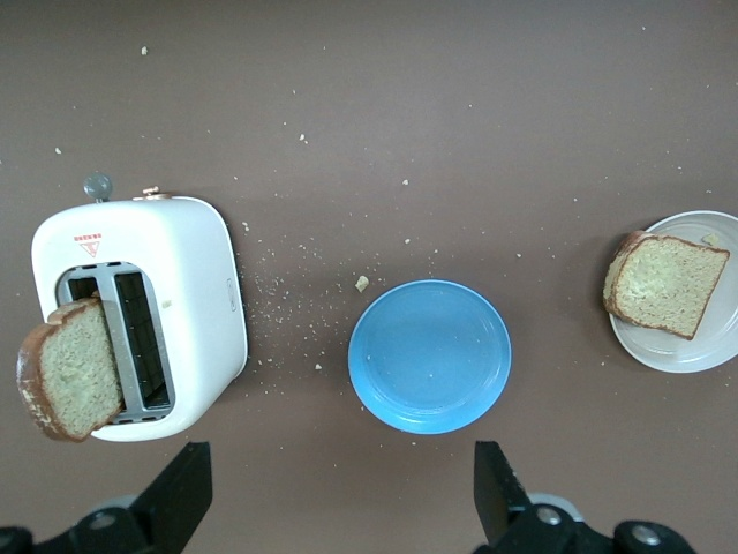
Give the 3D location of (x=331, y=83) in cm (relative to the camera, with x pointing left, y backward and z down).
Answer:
(4.7, -50.7, -22.6)

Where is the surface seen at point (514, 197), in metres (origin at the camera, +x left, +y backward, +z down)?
(-0.169, -0.530, -0.100)

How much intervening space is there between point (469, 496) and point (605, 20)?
0.608 metres

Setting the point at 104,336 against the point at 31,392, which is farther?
the point at 104,336

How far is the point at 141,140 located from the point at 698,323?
27.64 inches

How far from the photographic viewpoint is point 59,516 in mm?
616

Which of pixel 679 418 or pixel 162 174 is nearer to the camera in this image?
pixel 162 174

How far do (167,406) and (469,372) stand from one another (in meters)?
0.347

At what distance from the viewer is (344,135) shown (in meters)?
0.517

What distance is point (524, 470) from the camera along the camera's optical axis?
597mm

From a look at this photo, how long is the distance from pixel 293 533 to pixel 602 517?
42.8 cm

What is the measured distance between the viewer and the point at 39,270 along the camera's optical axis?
384 mm

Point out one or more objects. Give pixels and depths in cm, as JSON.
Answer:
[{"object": "blue plate", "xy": [429, 356], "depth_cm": 56.1}, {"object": "white toaster", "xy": [196, 289], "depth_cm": 41.8}, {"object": "beige plate", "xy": [715, 346], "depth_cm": 55.2}]

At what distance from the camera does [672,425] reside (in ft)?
1.913

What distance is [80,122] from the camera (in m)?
0.516

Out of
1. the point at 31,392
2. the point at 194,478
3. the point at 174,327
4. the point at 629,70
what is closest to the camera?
the point at 194,478

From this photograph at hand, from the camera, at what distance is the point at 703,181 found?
0.525 metres

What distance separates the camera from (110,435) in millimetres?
413
